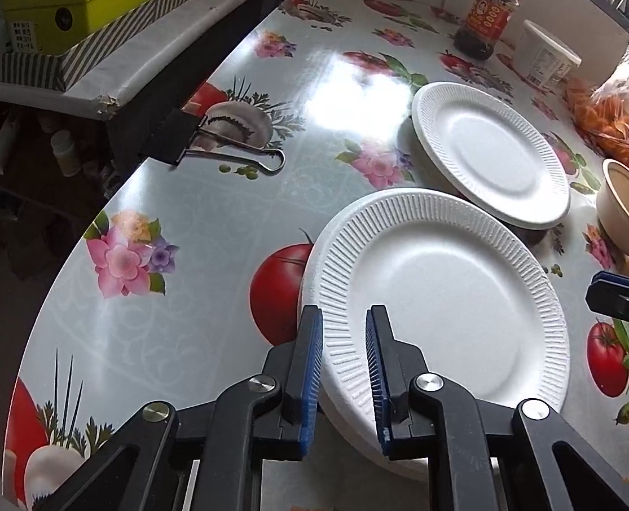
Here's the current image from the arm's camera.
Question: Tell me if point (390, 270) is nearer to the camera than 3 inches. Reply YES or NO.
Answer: NO

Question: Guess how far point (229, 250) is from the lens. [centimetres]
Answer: about 18.7 centimetres

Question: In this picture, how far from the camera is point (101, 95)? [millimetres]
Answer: about 229 millimetres

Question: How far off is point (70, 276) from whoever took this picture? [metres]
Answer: about 0.126 metres

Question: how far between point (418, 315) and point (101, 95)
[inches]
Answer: about 11.5 inches

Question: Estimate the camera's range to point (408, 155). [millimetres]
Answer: about 257 millimetres

